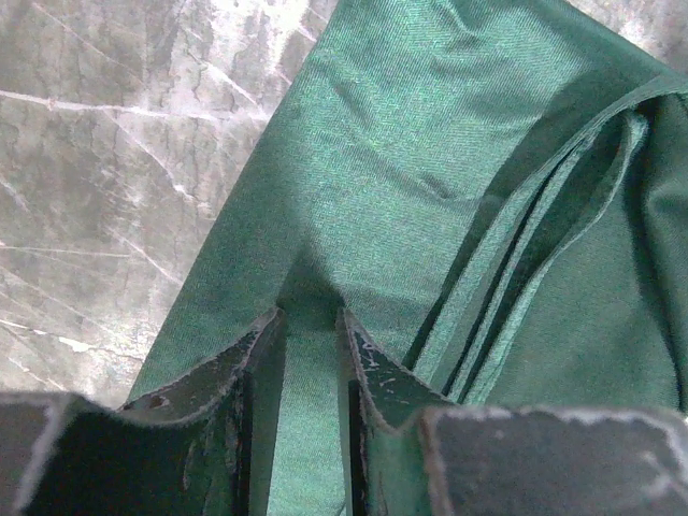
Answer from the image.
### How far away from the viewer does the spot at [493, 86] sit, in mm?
The camera is 137 mm from the spot at [493, 86].

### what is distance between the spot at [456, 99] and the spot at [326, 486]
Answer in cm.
I'd say 13.8 cm.

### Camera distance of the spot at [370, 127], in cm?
Maybe 13.8 cm.

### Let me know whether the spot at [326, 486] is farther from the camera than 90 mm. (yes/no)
yes

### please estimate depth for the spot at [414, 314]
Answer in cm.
15.3 cm or so.

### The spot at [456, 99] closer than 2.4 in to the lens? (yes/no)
no

